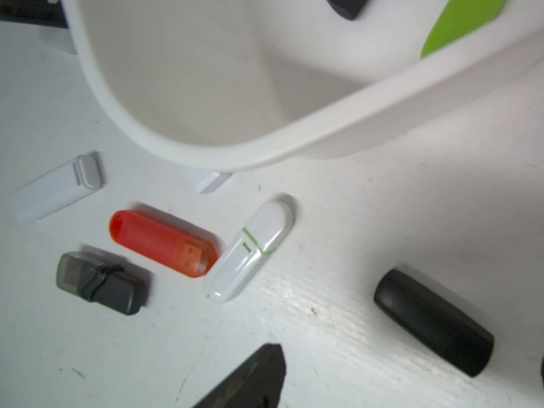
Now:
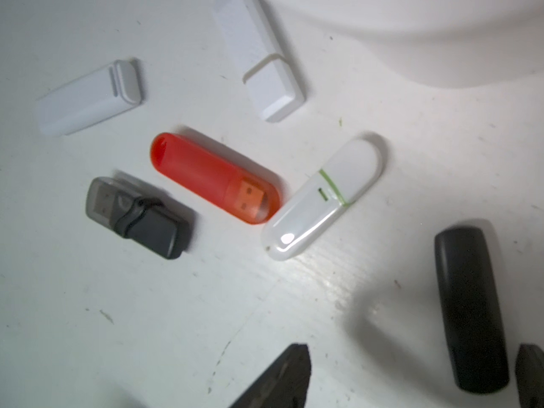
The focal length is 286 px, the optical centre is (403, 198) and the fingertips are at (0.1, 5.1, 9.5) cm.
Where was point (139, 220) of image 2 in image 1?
[102, 285]
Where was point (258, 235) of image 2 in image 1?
[200, 286]
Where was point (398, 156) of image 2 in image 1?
[305, 210]
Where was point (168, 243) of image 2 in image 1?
[127, 301]
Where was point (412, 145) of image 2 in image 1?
[314, 200]
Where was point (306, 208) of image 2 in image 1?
[235, 259]
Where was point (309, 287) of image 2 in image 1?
[245, 323]
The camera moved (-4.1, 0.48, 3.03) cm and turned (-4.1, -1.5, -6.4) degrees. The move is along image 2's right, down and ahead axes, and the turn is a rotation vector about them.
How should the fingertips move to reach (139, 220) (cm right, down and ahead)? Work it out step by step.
In image 1: (102, 285)
Lens distortion: small
Corrected for the turn = (102, 285) rotated by (4.1, 1.5, 6.4) degrees = (115, 229)
Disparity in x = 115 - 139 = -24 px
Pixels from centre = 115 - 403 = -288 px
Depth = (focal length · move right - pixels from centre · move ahead) / disparity = (286 · (-4.1) - (-288) · 3.03) / (-24) = (-1172.6 - (-872.64)) / (-24) = -299.96 / (-24) = 12.5 cm
Right of the camera = (x - centre x) · depth / focal length = (139 - 403) · 12.5 / 286 = -11.5 cm
Down from the camera = (y - centre y) · depth / focal length = (220 - 198) · 12.5 / 286 = 1.0 cm
Offset = (right, down, depth) - fingertips = (-11.5, 1.0, 12.5) - (0.1, 5.1, 9.5) = (-11.6, -4.1, 3.0) cm
Between the fingers? no
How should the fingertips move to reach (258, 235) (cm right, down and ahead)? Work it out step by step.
In image 1: (200, 286)
Lens distortion: small
Corrected for the turn = (200, 286) rotated by (4.1, 1.5, 6.4) degrees = (207, 241)
Disparity in x = 207 - 258 = -51 px
Pixels from centre = 207 - 403 = -196 px
Depth = (focal length · move right - pixels from centre · move ahead) / disparity = (286 · (-4.1) - (-196) · 3.03) / (-51) = (-1172.6 - (-593.88)) / (-51) = -578.72 / (-51) = 11.3 cm
Right of the camera = (x - centre x) · depth / focal length = (258 - 403) · 11.3 / 286 = -5.7 cm
Down from the camera = (y - centre y) · depth / focal length = (235 - 198) · 11.3 / 286 = 1.5 cm
Offset = (right, down, depth) - fingertips = (-5.7, 1.5, 11.3) - (0.1, 5.1, 9.5) = (-5.8, -3.6, 1.8) cm
Between the fingers? no
